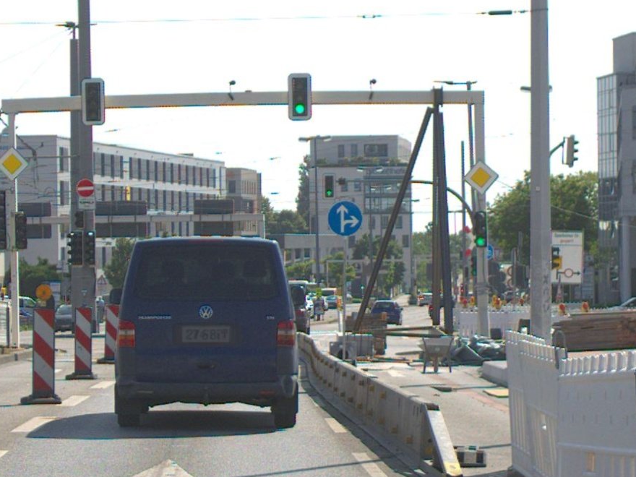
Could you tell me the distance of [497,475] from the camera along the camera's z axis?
19.1m

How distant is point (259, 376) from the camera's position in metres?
24.2

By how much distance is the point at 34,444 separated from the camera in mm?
22148

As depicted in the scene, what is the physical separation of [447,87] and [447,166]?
187 cm

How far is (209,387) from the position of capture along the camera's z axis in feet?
79.1

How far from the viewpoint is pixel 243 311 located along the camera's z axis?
24.3 meters

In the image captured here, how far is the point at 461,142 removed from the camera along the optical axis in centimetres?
5585

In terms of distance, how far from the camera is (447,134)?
56.6m

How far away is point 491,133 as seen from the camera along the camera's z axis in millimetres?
56132

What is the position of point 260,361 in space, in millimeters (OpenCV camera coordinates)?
(-560, 1193, 24216)

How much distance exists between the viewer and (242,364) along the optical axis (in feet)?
79.3

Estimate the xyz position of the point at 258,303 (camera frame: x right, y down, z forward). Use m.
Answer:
(-0.58, 0.64, 24.30)

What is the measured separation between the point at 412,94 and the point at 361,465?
36.8 m

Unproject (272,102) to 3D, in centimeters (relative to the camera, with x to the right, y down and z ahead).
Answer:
(-103, -308, 5645)
